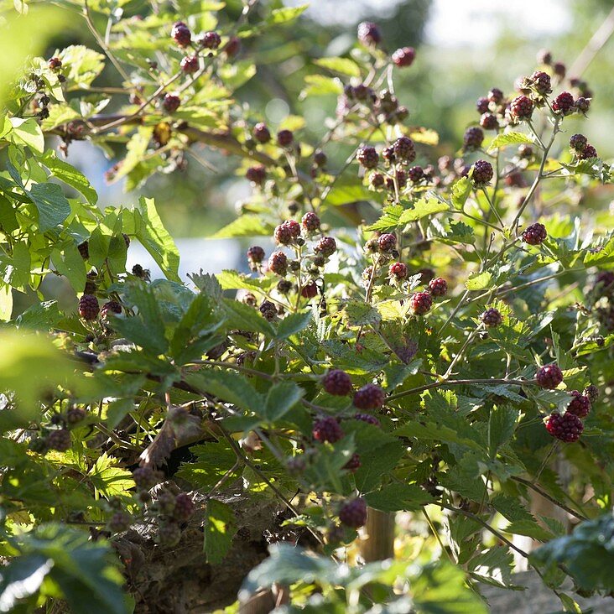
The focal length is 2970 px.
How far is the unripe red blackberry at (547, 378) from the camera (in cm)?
216.0
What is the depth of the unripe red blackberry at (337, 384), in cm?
210.6
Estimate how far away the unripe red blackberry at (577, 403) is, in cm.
218.9
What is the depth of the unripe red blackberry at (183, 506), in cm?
211.2
